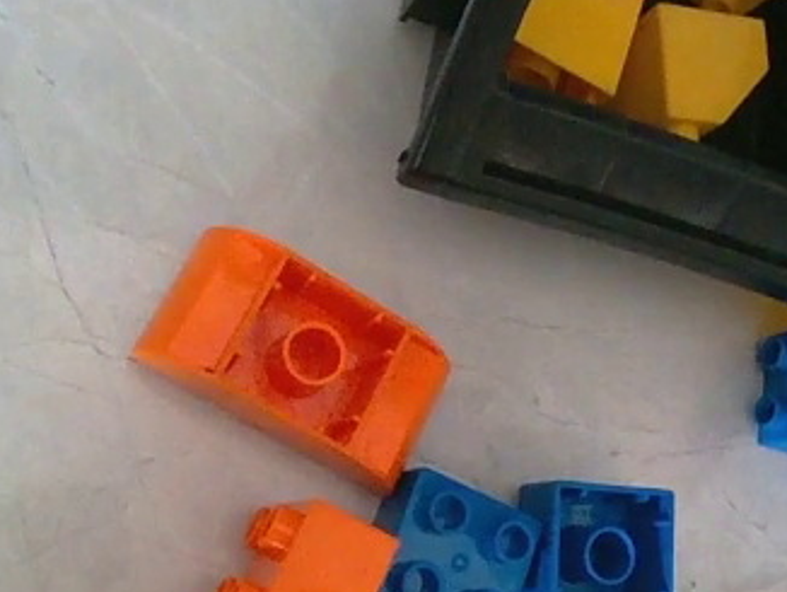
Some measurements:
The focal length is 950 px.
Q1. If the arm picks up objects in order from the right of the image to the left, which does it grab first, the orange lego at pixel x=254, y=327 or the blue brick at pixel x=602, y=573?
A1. The blue brick.

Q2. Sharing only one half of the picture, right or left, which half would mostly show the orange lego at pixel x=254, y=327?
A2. Left.

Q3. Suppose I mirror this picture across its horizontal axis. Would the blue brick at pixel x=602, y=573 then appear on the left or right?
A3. Right.

